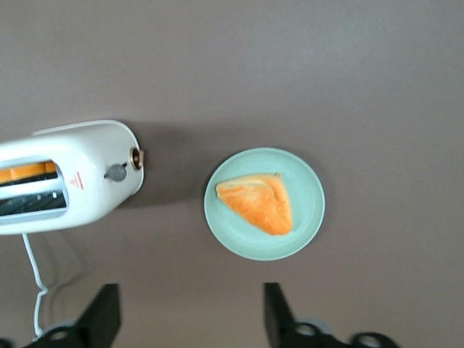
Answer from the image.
Between the green plate and the small grey knob, the one closer to the camera is the small grey knob.
The real width of the green plate is roughly 20 cm.
